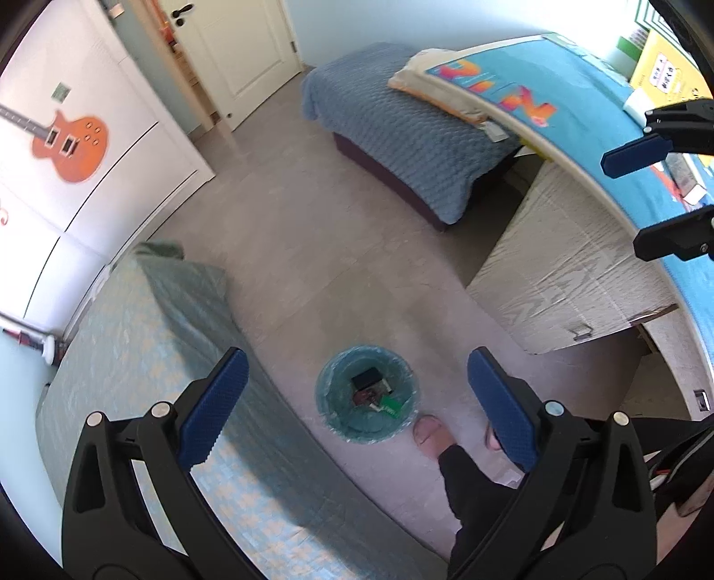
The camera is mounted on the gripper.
Operator: The point at (x=393, y=399) from the point at (x=491, y=155), distance? In centimeters, please. A rough figure will do. Number only.
Robot: 70
Operator: Measure the point at (x=201, y=221) to the point at (x=318, y=273), straight line. In centimeters, please. A rough figure will do. Number only.
Robot: 73
Operator: What's the range from the camera to the point at (x=181, y=159)? In centimeters, please. A rough figure will do. Number only.
Robot: 112
